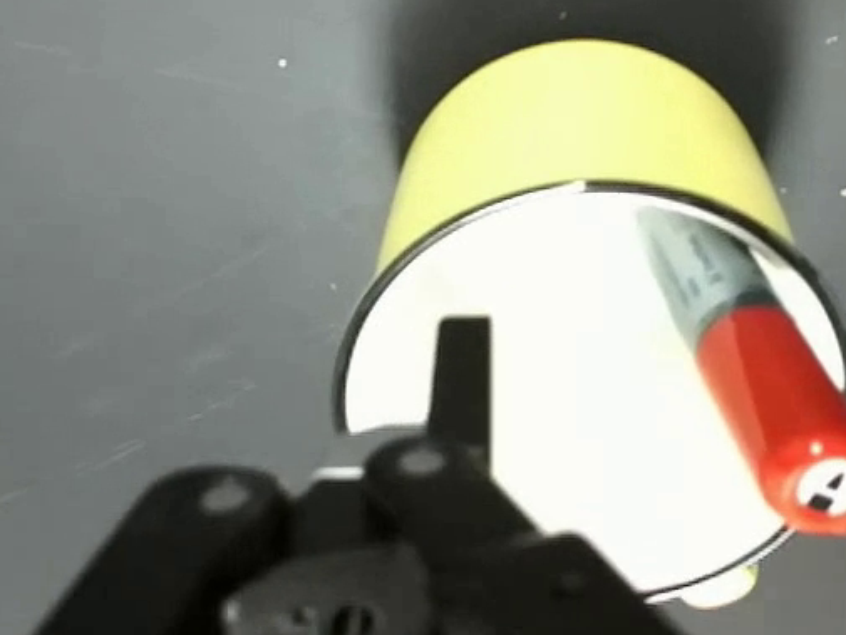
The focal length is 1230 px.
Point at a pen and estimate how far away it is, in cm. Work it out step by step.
Location: (779, 397)
Opposite edges: (708, 391), (806, 340)
Span in pixels = sqrt((806 - 708)^2 + (391 - 340)^2) = 110 px
True span: about 1.7 cm
Distance = focal length * true span / span in pixels = 1230 * 1.7 / 110 = 19.0 cm
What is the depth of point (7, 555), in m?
0.367
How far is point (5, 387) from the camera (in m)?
0.334
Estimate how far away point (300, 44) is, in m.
0.281
